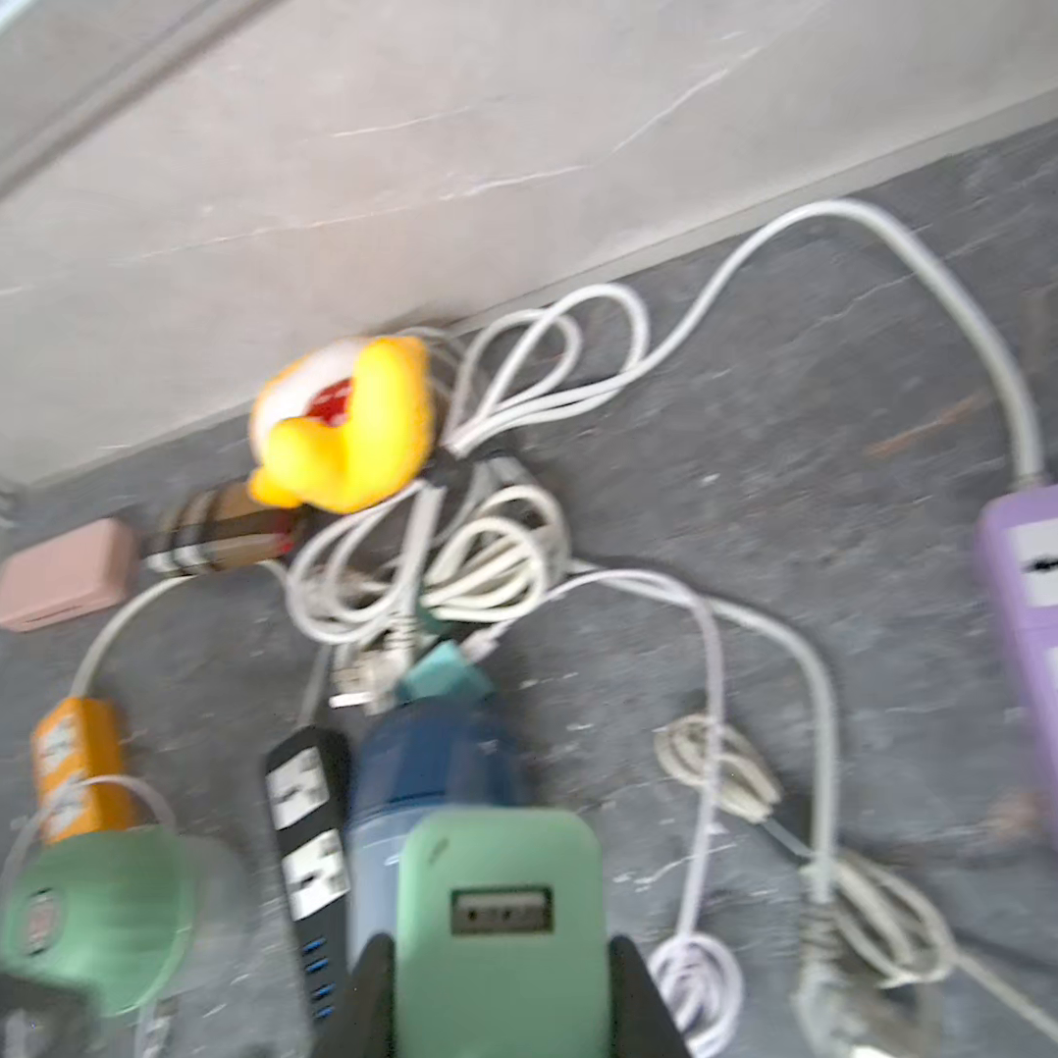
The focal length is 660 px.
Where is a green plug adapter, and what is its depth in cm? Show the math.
Pixel: (504, 991)
Edges: (395, 992), (609, 992)
Apparent size = 609 - 395 = 214 px
Actual size: about 2.5 cm
Distance = focal length * actual size / apparent size = 660 * 2.5 / 214 = 7.7 cm
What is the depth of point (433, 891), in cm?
7.8
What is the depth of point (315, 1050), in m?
0.07
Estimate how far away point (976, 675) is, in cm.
29.4
